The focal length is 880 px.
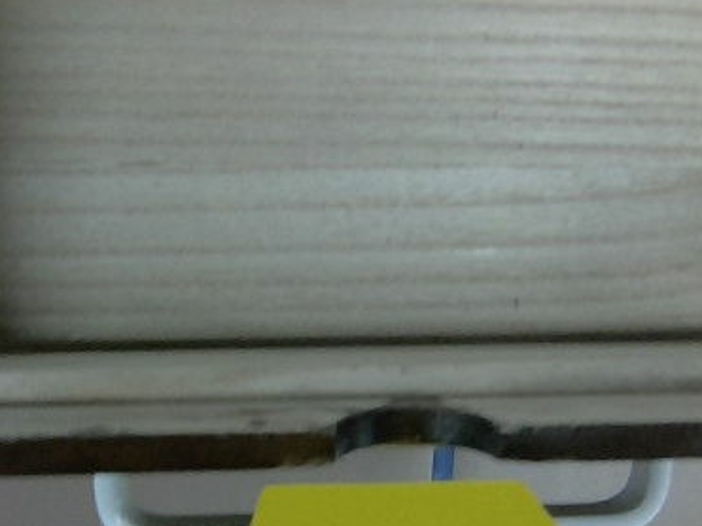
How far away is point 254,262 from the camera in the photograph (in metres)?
0.274

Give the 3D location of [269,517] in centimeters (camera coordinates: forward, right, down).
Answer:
(13.7, -1.3, 4.0)

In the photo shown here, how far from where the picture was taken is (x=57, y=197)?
0.269m

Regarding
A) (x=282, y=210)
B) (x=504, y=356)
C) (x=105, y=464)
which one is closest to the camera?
(x=105, y=464)

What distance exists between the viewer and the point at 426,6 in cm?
27.8

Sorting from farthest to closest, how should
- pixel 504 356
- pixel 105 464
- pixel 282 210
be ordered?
pixel 282 210 > pixel 504 356 > pixel 105 464

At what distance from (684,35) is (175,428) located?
199mm

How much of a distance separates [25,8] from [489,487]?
0.204 meters

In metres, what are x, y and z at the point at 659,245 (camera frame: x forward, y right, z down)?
(0.286, 0.099, -0.006)

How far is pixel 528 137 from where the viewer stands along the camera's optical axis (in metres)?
0.281

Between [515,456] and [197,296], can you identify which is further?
[197,296]

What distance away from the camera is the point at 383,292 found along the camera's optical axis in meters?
0.277

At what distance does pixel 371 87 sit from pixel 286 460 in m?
0.120

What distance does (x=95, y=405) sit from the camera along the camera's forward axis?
0.763ft

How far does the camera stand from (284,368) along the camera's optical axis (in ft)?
0.788

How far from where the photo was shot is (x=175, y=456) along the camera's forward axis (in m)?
0.217

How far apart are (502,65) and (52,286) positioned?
6.13 inches

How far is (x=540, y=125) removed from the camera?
28.1cm

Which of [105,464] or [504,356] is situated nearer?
[105,464]

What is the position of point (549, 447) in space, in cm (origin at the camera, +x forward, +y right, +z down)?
(22.3, 5.1, 4.7)

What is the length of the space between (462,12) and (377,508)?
7.22 inches

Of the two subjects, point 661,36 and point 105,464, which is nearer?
point 105,464

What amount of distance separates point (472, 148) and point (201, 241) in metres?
0.089
